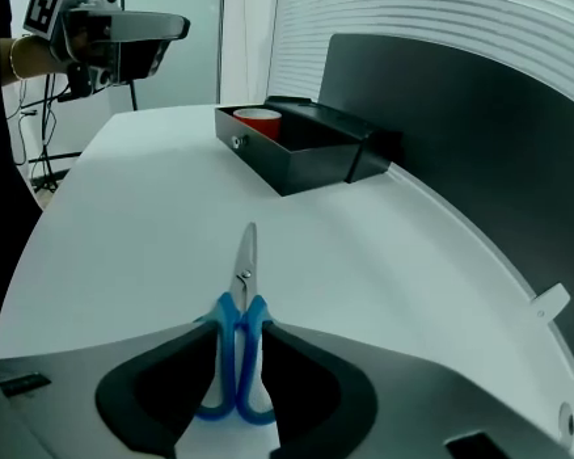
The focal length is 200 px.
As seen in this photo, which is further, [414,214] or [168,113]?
[168,113]

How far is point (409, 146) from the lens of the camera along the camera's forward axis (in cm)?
38.8

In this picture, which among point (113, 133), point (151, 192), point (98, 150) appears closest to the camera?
point (151, 192)

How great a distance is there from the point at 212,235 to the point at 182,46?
5.585ft

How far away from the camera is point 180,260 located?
6.22 inches

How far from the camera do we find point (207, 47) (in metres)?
1.084

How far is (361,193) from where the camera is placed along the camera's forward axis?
305mm

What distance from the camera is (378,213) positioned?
0.909 feet

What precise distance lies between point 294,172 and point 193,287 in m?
0.169

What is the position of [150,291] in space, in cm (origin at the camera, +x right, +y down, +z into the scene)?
(-10.7, 5.2, 13.0)

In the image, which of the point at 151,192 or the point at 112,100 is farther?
the point at 112,100

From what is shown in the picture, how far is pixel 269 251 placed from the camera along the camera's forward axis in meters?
0.189

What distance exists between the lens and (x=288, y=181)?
9.45 inches

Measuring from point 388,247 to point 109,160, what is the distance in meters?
0.446

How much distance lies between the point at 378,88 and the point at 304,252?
449mm

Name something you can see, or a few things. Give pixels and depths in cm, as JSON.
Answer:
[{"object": "black box", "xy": [313, 152], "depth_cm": 23.1}, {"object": "blue-handled scissors", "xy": [245, 266], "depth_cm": 17.0}, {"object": "white desk", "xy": [136, 215], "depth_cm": 18.0}]

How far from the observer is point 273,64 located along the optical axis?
711mm

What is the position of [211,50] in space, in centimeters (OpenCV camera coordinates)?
(-49.8, -137.1, 110.9)
